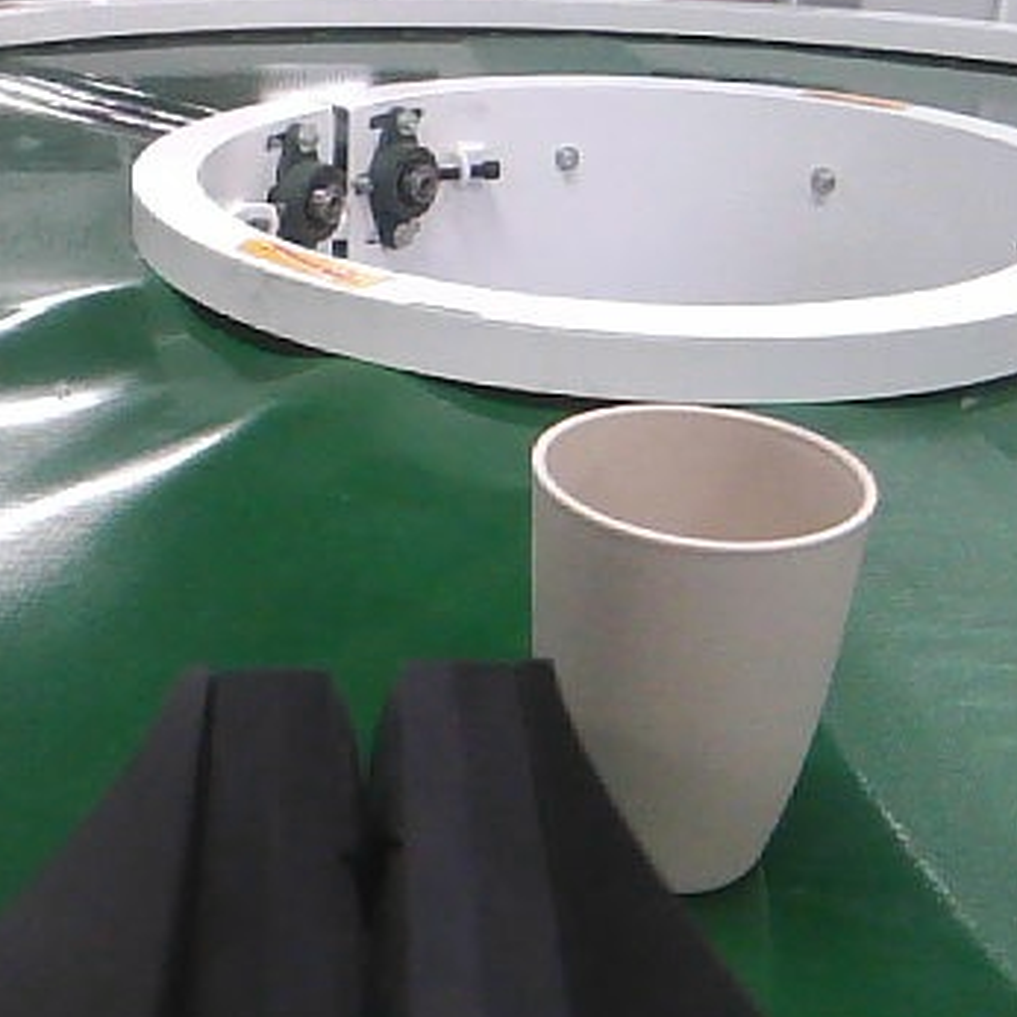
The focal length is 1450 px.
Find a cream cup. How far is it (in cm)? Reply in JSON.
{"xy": [698, 636], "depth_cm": 30.9}
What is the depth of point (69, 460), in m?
0.562
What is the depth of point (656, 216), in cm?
115.4
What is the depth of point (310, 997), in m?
0.085
